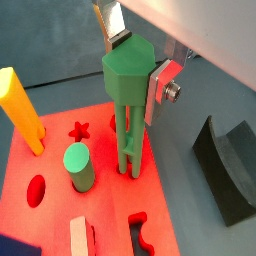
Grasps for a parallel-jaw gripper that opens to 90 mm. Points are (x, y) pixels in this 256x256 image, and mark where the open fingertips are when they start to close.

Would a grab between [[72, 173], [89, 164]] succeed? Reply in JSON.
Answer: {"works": false, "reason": "too_narrow"}

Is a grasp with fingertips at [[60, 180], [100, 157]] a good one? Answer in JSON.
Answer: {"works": true}

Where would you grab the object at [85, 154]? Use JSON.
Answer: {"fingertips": [[63, 183], [99, 158]]}

